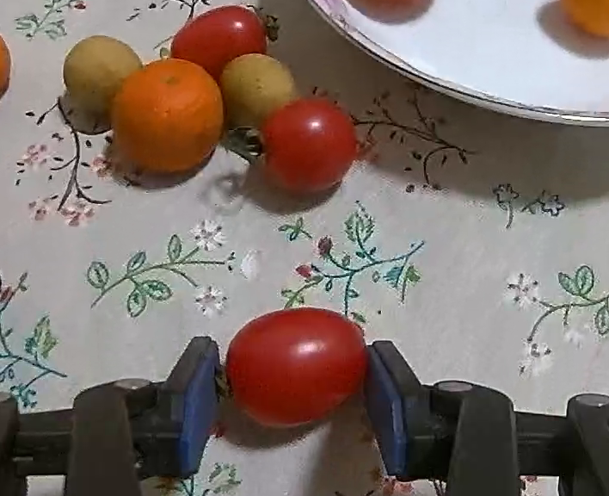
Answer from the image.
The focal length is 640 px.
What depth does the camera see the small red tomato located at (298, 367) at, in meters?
0.13 m.
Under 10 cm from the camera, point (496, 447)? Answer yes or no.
Yes.
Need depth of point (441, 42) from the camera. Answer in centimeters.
22 cm.
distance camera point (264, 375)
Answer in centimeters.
13 cm.
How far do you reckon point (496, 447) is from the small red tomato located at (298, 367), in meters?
0.06 m.
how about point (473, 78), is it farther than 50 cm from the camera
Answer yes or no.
No.
